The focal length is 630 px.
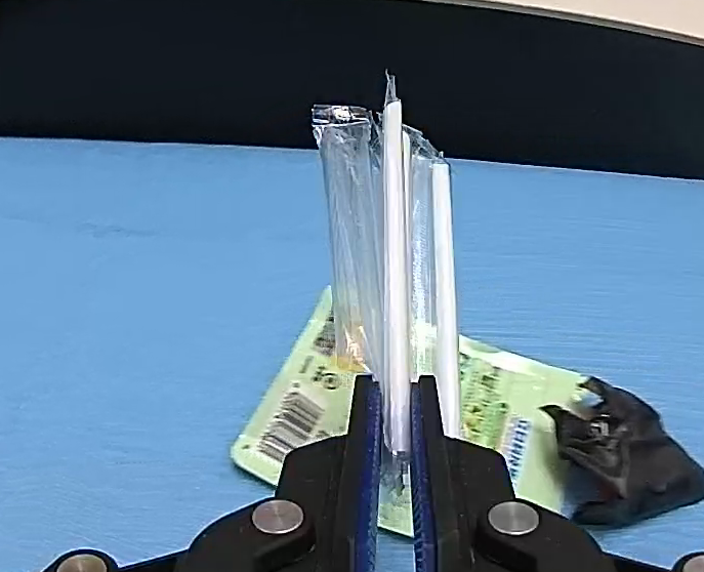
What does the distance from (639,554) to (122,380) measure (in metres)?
0.213

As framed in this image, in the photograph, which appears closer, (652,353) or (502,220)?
(652,353)

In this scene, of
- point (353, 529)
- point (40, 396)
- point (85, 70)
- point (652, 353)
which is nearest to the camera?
point (353, 529)

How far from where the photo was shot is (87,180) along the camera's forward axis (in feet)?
1.097

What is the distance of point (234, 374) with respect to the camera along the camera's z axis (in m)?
0.253

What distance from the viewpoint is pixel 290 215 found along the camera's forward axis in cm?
32.2

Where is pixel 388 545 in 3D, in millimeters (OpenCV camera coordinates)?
(12, 93, 213)

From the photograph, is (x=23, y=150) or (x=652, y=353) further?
(x=23, y=150)

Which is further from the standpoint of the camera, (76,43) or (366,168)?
(76,43)

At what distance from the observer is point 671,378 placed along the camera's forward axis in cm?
25.8

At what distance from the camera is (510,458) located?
231 mm

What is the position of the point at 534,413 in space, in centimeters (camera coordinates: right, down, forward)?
(7.3, 5.3, 24.6)

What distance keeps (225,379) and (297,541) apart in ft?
0.590

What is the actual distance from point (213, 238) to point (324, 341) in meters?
0.089

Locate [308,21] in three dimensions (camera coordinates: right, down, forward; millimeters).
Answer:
(-25, -143, 322)

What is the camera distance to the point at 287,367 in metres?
0.243

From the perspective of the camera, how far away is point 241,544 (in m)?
0.074

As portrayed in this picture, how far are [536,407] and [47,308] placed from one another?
22.1cm

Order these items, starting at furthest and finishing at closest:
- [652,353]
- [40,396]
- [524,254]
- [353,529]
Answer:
[524,254] → [652,353] → [40,396] → [353,529]

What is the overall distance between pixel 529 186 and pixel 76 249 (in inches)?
9.90

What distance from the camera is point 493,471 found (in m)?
0.092

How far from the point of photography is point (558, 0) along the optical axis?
0.322 metres

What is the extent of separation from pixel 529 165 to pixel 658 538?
0.235 metres
